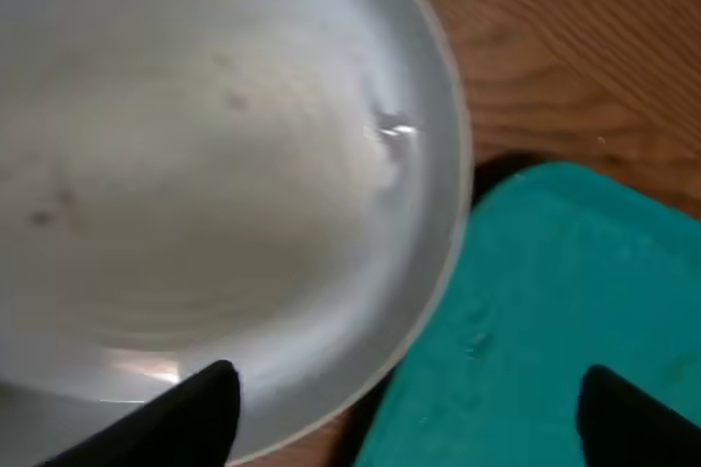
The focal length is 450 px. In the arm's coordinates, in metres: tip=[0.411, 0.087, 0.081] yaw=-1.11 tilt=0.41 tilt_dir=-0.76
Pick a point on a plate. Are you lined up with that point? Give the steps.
Plate: pixel (203, 184)
Going straight down, the gripper lands at: (326, 253)
Offset right in the image ≈ -0.039 m
Offset up in the image ≈ 0.029 m
Image right, in the arm's axes = (cos(yaw), sin(yaw)) = (cos(-1.11), sin(-1.11)) = (0.445, -0.896)
Image up, in the arm's axes = (-sin(yaw), cos(yaw)) = (0.896, 0.445)
Move = offset right × image right + offset up × image up = -0.039 × (0.445, -0.896) + 0.029 × (0.896, 0.445) = (0.009, 0.048) m
Target = tip + move = (0.411, 0.087) + (0.009, 0.048) = (0.420, 0.135) m
Distance to move = √(0.009² + 0.048²) = 0.049 m
Lined up (within 0.02 m)? 0.049 ≥ 0.02, so no
